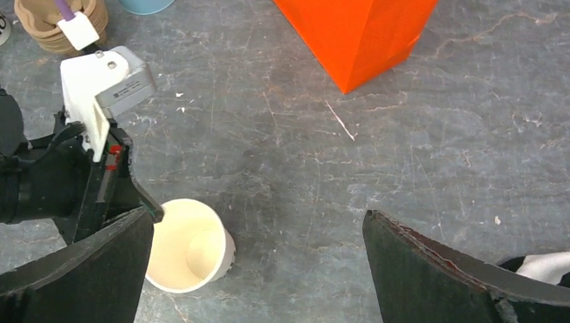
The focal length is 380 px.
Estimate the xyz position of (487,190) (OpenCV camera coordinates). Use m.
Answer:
(0.255, 0.037, 0.488)

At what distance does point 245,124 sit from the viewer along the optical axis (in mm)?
520

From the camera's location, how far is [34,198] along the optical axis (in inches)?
9.27

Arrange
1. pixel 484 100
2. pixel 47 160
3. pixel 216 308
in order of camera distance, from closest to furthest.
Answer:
1. pixel 47 160
2. pixel 216 308
3. pixel 484 100

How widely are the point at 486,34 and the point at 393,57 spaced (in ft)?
0.526

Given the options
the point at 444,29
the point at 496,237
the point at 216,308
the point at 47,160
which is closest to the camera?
the point at 47,160

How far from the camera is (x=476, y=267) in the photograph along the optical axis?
3.52 inches

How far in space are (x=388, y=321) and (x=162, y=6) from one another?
59.1 centimetres

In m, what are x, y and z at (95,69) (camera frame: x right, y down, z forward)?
(-0.120, -0.058, 0.231)

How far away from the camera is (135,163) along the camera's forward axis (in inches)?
19.74

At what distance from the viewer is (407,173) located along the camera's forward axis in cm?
49.6

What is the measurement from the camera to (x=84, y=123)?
246mm

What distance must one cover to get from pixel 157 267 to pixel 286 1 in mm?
406

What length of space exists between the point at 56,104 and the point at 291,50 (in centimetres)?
35.6

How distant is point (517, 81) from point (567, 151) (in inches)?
4.45

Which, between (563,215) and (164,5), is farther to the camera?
(164,5)

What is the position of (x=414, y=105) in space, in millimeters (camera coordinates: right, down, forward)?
(176, -76, 529)

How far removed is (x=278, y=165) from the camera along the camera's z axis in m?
0.500

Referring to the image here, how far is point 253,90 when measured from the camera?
537 mm

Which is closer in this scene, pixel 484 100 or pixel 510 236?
pixel 510 236

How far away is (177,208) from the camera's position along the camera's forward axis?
14.35 inches

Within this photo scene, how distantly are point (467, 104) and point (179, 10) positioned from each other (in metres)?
0.445
